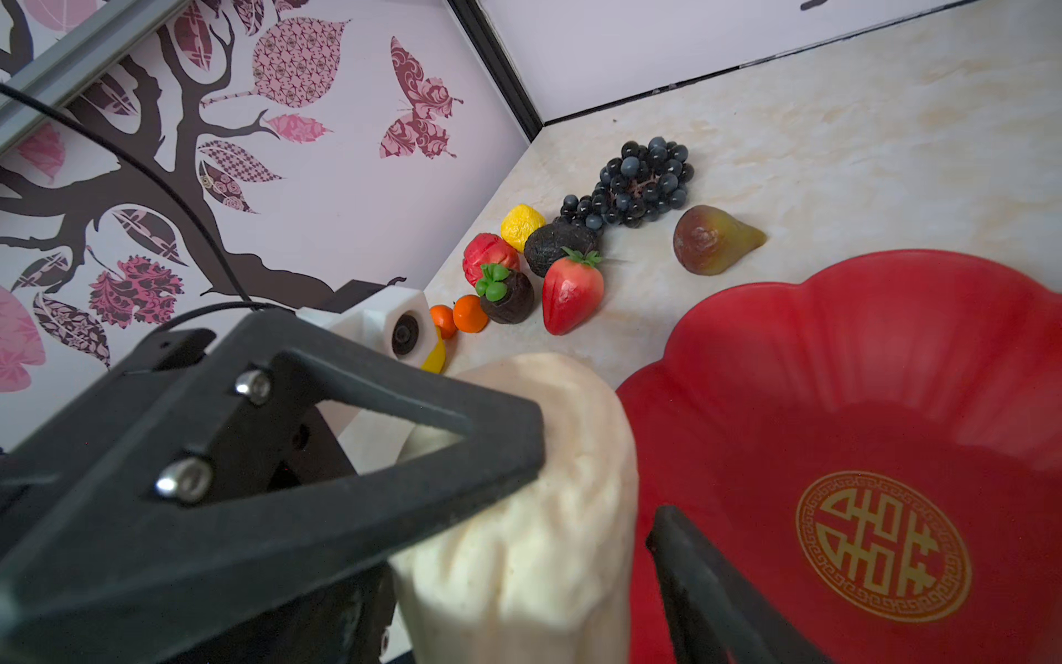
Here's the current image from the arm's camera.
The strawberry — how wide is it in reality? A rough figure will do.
around 58 millimeters
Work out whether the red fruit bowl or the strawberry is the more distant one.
the strawberry
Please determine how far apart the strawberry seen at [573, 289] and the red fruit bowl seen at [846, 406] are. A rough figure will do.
around 206 millimeters
